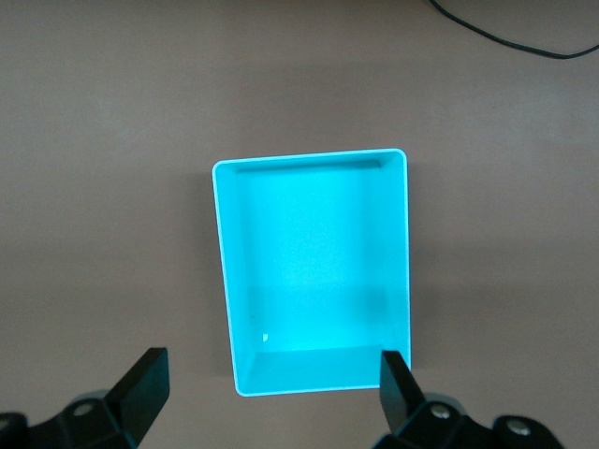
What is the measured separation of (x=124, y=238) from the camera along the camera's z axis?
0.565m

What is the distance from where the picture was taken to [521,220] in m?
0.560

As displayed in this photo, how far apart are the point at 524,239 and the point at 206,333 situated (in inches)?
20.79

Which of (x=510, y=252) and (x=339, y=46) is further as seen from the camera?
(x=510, y=252)

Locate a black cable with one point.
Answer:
(506, 42)

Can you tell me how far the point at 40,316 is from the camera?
0.584 metres

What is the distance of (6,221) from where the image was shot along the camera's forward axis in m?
0.561

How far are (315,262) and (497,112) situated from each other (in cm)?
35.3

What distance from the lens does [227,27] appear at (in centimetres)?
51.9

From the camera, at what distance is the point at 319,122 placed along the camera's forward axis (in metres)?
0.538

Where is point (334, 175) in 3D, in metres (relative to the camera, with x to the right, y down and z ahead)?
(0.049, -0.076, 0.547)

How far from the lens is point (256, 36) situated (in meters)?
0.521

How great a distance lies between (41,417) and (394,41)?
832mm

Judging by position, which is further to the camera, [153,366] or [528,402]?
[528,402]

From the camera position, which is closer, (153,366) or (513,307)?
(153,366)

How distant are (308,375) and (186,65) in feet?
1.588

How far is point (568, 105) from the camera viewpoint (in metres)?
0.534

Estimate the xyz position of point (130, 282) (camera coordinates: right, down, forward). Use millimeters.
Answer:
(-273, 91, 575)
